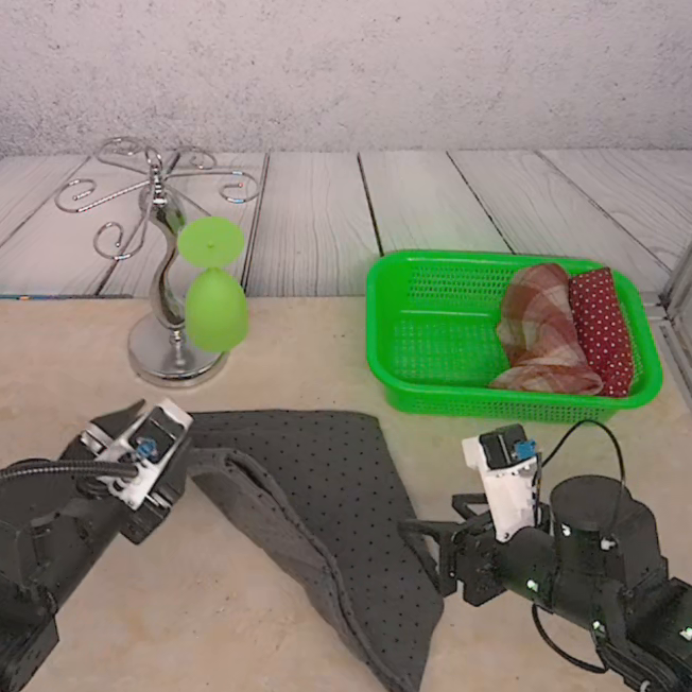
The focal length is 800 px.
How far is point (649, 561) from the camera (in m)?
0.569
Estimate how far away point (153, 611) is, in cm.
91.9
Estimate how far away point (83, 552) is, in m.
0.622
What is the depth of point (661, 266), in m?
1.229
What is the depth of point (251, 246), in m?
1.201
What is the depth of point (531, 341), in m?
1.079
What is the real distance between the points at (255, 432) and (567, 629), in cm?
43.5
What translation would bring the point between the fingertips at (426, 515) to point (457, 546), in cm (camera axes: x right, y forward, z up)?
0.7, -9.4, -0.8
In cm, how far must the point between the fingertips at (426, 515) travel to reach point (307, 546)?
11.9
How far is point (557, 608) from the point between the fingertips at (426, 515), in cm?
16.2
